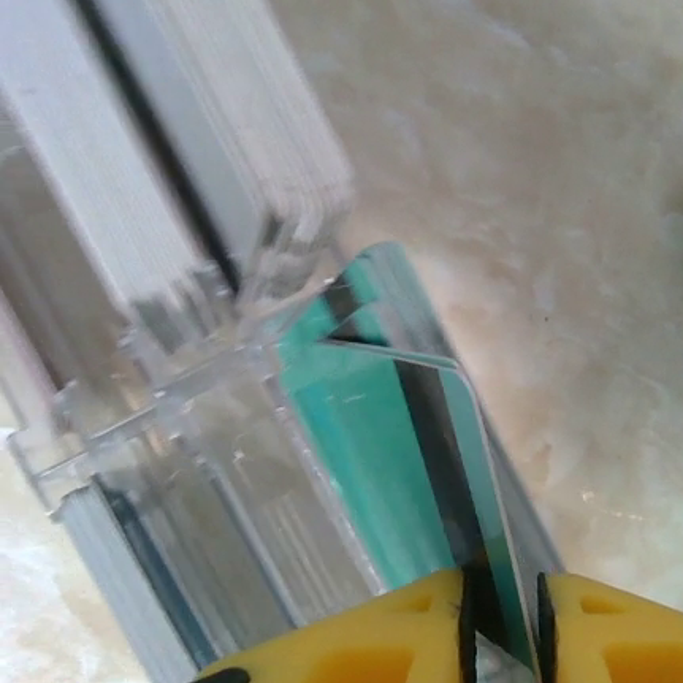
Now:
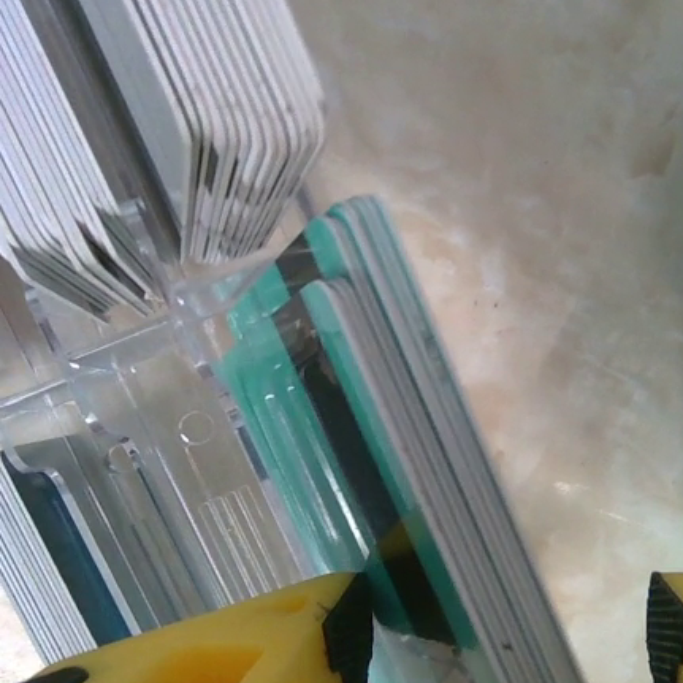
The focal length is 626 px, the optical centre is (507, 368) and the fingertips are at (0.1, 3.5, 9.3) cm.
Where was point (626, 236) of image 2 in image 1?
[656, 264]
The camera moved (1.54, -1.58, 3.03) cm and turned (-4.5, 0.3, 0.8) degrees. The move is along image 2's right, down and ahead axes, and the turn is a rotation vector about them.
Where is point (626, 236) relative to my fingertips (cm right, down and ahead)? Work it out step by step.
In image 1: (656, 264)
Lens distortion: small
With the camera's turn undone = (656, 264) rotated by (4.5, -0.3, -0.8) degrees = (653, 211)
Shift in x = 653 - 626 = 27 px
Pixels from centre = 653 - 507 = 146 px
Depth = (focal length * move right - pixels from centre * move ahead) / shift = (626 * 1.54 - 146 * 3.03) / 27 = (964.04 - 442.38) / 27 = 521.66 / 27 = 19.3 cm
Right of the camera = (x - centre x) * depth / focal length = (626 - 507) * 19.3 / 626 = 3.7 cm
Down from the camera = (y - centre y) * depth / focal length = (236 - 368) * 19.3 / 626 = -4.1 cm
From the fingertips = (right, down, depth) - fingertips = (3.7, -4.1, 19.3) - (0.1, 3.5, 9.3) = (3.6, -7.6, 10.0) cm
Between the fingers? no
